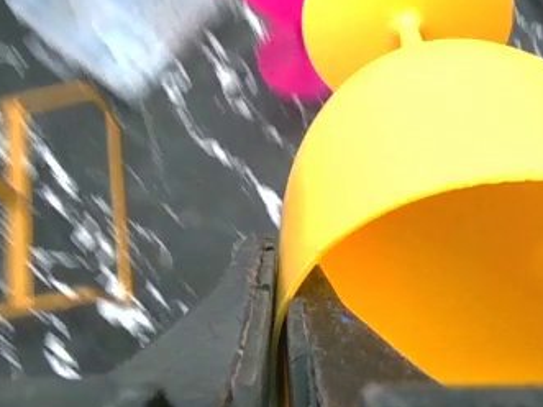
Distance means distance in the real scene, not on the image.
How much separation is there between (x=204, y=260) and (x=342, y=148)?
37.9 centimetres

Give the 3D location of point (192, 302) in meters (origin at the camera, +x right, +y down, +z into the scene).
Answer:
(-0.053, 0.067, 0.488)

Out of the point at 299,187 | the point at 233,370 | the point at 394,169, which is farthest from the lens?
the point at 299,187

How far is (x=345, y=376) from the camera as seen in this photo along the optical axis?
8.0 centimetres

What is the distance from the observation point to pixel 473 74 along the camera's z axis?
0.131 m

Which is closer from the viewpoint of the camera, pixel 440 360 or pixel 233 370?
pixel 233 370

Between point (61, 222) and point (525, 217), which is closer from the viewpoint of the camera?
point (525, 217)

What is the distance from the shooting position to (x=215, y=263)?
0.496 metres

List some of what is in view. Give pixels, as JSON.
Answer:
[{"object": "orange glass", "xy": [492, 182]}]

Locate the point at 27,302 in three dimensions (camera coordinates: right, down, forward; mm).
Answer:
(-156, 63, 461)

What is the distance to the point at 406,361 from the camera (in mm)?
84

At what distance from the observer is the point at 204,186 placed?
0.516m

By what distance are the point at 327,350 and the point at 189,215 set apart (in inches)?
16.76

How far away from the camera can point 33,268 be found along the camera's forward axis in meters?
0.514

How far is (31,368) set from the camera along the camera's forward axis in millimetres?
490

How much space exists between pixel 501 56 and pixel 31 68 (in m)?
0.502

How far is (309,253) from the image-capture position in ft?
0.358

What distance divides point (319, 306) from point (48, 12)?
500 millimetres
